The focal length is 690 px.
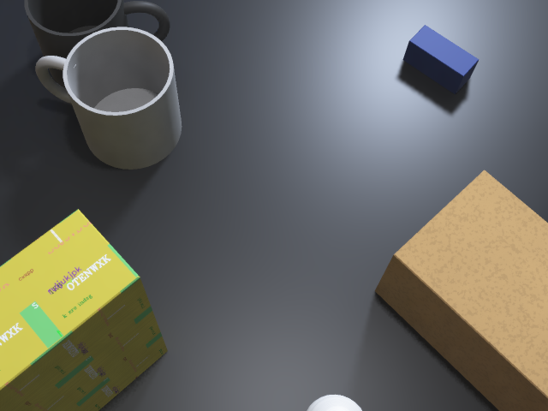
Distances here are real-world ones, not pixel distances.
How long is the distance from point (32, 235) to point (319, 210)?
0.783 feet

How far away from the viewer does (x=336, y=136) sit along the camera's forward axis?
62.2 cm

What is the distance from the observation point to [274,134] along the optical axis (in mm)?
621

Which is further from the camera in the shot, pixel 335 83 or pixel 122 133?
pixel 335 83

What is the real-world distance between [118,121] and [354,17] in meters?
0.279

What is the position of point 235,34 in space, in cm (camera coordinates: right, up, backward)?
(-3.7, 16.5, -66.9)

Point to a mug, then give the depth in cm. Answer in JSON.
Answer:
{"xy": [120, 86], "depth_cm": 62.5}

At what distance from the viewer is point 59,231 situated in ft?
1.294

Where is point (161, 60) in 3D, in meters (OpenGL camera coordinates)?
(-0.094, 0.121, -0.576)

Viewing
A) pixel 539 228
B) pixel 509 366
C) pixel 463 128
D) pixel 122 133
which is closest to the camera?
pixel 509 366

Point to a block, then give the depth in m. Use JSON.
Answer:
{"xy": [440, 59], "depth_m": 0.630}

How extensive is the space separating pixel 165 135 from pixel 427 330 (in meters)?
0.264

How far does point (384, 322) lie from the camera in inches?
21.56

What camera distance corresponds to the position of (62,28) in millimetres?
648

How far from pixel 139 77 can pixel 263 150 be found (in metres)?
0.128

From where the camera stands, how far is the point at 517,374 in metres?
0.460

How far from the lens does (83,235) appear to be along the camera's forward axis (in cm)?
39.4

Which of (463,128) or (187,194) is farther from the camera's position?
(463,128)

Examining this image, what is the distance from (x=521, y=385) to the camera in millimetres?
467
